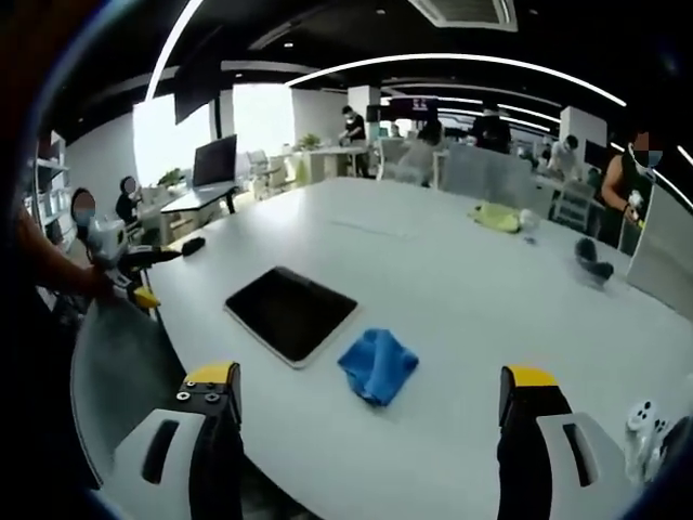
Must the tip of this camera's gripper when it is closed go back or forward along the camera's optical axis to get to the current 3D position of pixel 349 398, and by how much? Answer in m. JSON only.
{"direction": "forward", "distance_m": 0.124}

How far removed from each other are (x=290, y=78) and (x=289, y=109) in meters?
0.92

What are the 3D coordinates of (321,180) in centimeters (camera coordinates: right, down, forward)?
(-78.7, -167.0, 427.5)

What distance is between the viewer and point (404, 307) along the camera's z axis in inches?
15.41

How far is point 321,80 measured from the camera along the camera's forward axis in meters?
4.82

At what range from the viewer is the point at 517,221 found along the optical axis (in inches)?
27.19

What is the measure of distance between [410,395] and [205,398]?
9.97 inches

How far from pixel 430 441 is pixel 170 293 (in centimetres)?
61.0

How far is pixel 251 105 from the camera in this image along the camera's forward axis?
4.01m

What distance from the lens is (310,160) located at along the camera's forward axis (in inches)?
154.65

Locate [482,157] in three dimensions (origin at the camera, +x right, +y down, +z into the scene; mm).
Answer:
(621, -547, 958)

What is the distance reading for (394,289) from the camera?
1.414 feet

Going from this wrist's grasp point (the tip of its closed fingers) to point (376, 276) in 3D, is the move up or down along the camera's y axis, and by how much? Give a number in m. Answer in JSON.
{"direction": "up", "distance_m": 0.030}

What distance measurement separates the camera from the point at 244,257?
1.808ft

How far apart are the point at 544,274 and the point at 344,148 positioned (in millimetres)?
4422

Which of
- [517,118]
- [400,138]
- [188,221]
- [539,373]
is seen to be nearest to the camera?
[539,373]

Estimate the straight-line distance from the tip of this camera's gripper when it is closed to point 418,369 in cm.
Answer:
19.2

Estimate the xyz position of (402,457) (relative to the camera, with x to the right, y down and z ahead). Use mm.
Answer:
(46, 212, 181)

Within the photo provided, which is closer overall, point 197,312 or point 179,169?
point 197,312

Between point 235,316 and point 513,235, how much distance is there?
814 mm

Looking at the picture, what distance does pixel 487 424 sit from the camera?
199 millimetres

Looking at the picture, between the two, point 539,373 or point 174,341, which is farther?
point 174,341

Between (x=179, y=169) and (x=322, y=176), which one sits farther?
(x=322, y=176)

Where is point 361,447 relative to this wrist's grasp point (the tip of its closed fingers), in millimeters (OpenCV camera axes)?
(-11, 149, 67)

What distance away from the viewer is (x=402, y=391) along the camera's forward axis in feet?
0.84

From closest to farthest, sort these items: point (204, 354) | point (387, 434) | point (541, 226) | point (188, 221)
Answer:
point (387, 434) → point (204, 354) → point (541, 226) → point (188, 221)

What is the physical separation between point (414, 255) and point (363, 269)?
13.4 centimetres
